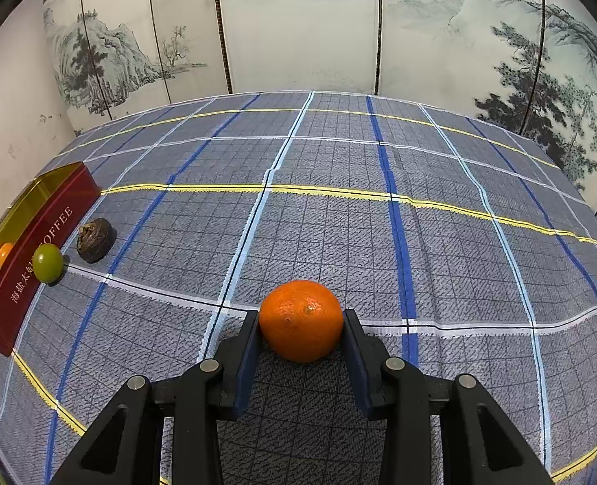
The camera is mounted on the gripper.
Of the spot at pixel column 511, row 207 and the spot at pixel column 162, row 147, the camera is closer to the spot at pixel column 511, row 207.
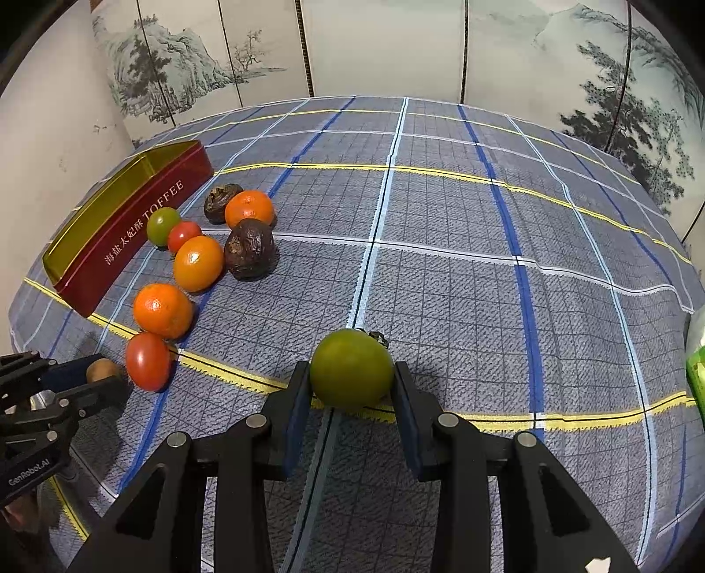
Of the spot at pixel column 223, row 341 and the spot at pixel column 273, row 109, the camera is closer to the spot at pixel column 223, row 341.
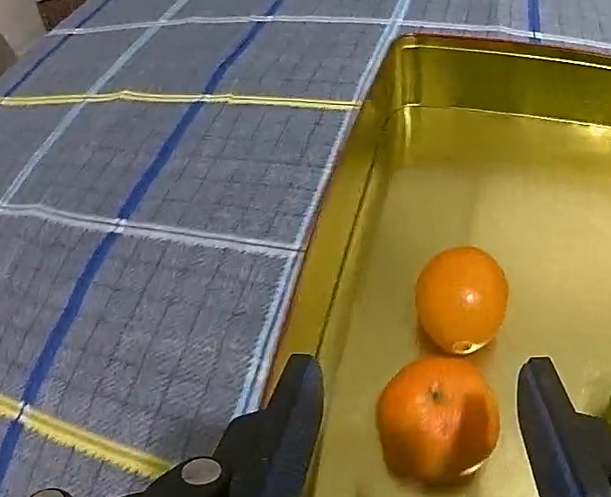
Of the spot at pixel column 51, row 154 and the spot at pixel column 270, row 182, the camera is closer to the spot at pixel column 270, row 182.
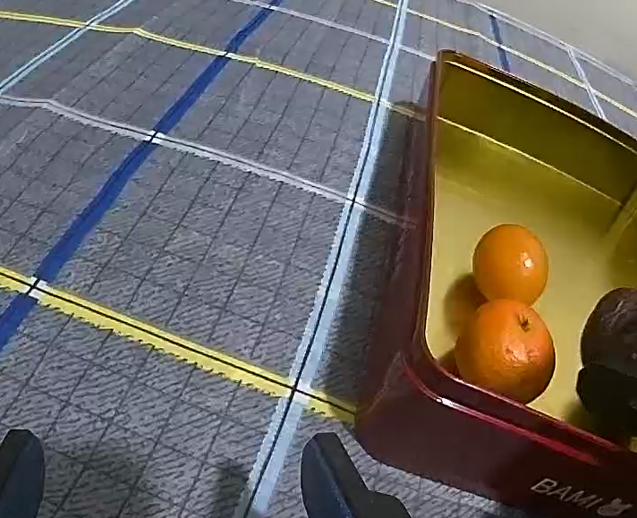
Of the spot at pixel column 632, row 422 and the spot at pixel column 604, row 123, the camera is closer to the spot at pixel column 632, row 422.
